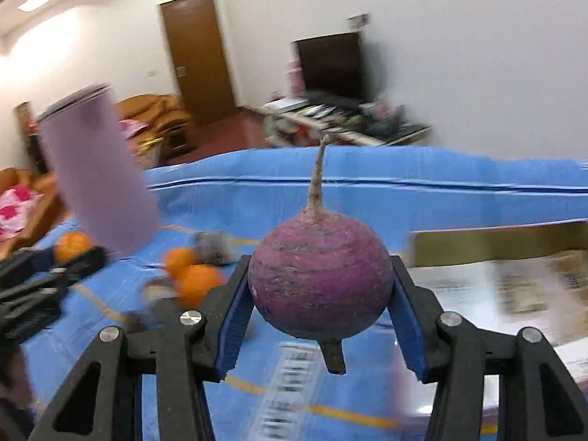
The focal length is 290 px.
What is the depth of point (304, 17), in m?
2.078
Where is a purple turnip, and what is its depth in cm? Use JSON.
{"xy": [321, 272], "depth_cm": 8.3}
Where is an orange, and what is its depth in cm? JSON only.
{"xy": [193, 283], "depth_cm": 22.4}
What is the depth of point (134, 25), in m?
3.125
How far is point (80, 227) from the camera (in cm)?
29.1
